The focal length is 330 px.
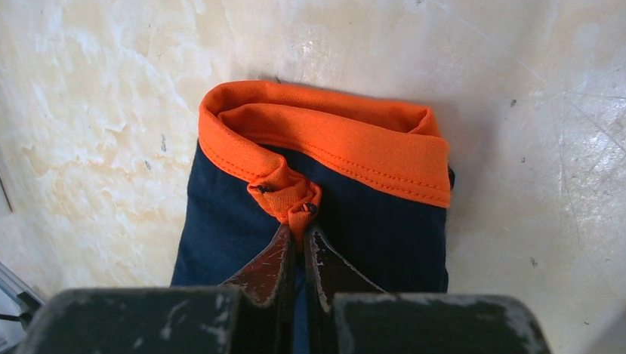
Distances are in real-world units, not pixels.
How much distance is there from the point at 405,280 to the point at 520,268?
39mm

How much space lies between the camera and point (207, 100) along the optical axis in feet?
0.423

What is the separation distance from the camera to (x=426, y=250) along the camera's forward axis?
0.388 ft

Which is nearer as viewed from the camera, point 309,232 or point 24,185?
point 309,232

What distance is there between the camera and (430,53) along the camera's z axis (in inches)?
4.06

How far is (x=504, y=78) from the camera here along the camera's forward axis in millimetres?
96

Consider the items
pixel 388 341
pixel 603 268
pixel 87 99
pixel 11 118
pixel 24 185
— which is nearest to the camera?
pixel 388 341

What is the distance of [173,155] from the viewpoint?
18.5cm

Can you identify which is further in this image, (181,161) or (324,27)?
(181,161)

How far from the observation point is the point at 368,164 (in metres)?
0.114

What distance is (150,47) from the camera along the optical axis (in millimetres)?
165

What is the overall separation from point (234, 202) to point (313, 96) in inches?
2.38

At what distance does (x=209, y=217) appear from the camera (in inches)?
6.18

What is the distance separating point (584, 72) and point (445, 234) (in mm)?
63

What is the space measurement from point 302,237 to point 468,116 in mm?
71

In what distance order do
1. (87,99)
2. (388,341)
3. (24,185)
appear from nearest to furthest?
(388,341) → (87,99) → (24,185)

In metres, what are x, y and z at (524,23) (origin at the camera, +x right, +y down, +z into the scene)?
(0.058, -0.042, 0.089)

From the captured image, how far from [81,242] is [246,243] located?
0.788ft

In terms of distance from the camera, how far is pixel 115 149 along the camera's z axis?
21.4 cm

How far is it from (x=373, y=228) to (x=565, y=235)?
61mm

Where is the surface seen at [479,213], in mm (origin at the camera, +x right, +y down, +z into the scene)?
(58, 13, 113)

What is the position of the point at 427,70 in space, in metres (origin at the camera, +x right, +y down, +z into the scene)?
(0.037, -0.034, 0.105)

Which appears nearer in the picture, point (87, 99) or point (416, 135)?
point (416, 135)
